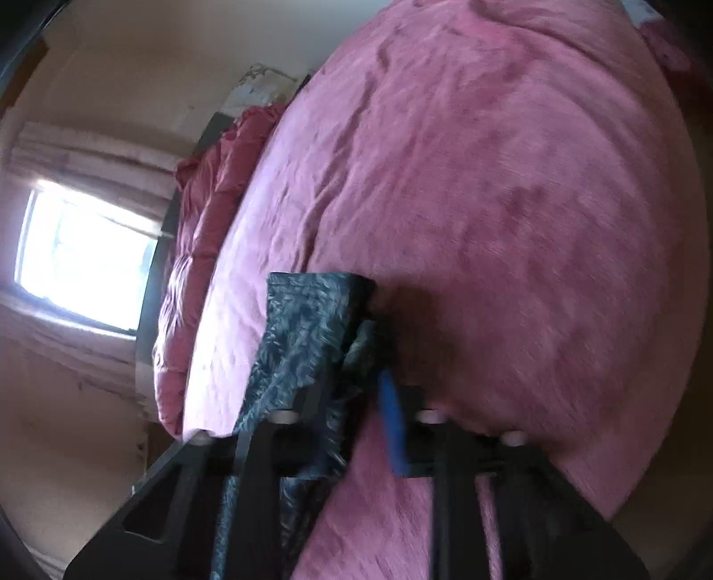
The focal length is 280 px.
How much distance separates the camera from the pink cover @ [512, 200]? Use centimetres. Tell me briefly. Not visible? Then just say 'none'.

8.5 cm.

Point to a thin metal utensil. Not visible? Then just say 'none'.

none

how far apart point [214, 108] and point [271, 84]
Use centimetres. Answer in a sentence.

My estimate is 45.9 cm.

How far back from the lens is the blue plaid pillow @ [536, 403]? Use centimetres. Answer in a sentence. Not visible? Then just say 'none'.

none

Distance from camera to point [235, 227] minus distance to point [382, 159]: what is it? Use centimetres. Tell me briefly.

By about 55.8 cm.

